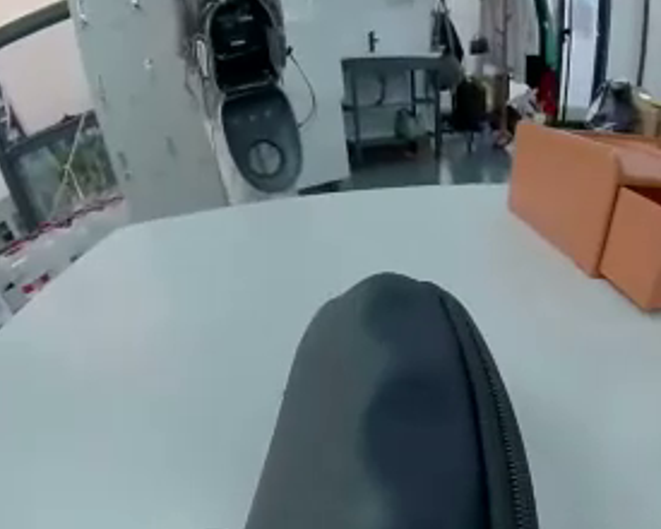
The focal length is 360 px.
(1) Along the viewing direction, how far away is the spot at [465, 145]?
1: 528 centimeters
2: 302 centimeters
3: 922 centimeters
4: 1611 centimeters
Solution: 2: 302 centimeters
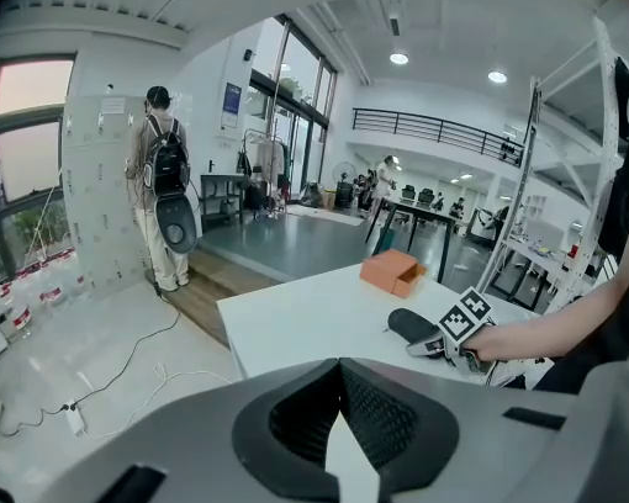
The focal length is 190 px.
(2) Along the viewing direction, how far away is the case at [411, 322]?
1: 21 centimeters
2: 41 centimeters
Solution: 2: 41 centimeters
